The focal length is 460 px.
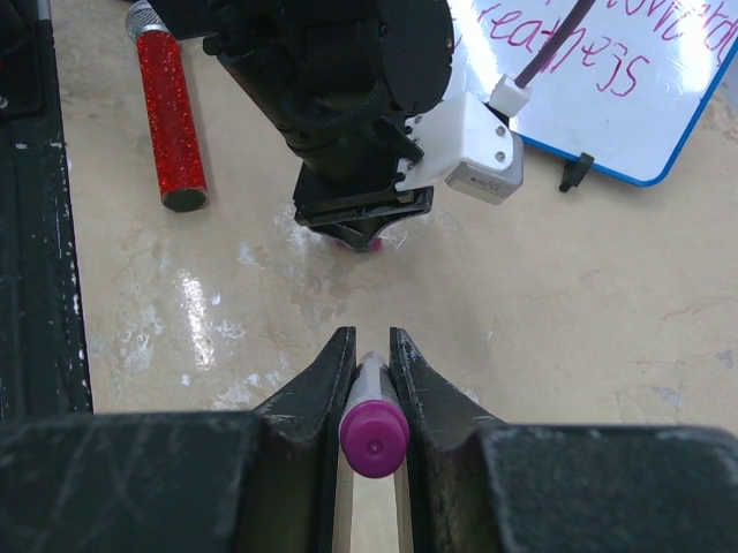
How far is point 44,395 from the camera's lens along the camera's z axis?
0.345 m

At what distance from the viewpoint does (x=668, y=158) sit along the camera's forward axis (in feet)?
1.384

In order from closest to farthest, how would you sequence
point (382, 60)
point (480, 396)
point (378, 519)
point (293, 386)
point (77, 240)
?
point (293, 386)
point (382, 60)
point (378, 519)
point (480, 396)
point (77, 240)

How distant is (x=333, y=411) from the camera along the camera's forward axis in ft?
0.281

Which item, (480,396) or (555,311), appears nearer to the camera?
(480,396)

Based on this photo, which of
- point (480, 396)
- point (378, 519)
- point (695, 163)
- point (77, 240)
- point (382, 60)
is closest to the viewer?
point (382, 60)

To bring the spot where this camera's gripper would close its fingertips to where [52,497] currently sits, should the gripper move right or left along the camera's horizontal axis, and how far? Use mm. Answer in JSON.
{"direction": "left", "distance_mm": 21}

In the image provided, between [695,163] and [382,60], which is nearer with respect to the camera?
[382,60]

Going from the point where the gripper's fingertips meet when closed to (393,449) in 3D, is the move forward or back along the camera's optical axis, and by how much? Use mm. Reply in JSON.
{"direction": "back", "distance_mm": 70}

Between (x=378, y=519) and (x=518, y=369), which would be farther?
(x=518, y=369)

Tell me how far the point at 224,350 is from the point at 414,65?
0.271 m

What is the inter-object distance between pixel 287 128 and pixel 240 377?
20.4 centimetres

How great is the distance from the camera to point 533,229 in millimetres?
434

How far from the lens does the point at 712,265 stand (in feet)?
1.424

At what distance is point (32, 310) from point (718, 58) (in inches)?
24.60

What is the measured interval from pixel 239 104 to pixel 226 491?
49.3 centimetres

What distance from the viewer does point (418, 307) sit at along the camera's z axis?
397 millimetres

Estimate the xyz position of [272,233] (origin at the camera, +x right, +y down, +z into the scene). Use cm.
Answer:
(-9.6, -4.6, 41.3)

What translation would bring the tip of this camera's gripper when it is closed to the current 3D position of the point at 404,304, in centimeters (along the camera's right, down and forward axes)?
(2.4, 0.1, 24.8)

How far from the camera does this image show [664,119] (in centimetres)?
41.5

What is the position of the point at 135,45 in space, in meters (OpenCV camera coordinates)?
(-0.261, -0.256, 0.481)

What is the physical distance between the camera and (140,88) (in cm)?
46.2

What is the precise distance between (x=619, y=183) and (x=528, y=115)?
12.1 centimetres

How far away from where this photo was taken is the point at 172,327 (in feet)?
1.233

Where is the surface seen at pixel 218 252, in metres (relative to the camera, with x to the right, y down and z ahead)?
(-0.142, -0.027, 0.403)

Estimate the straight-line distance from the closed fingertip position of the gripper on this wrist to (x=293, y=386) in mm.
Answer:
54

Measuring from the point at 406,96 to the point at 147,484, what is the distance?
0.195m
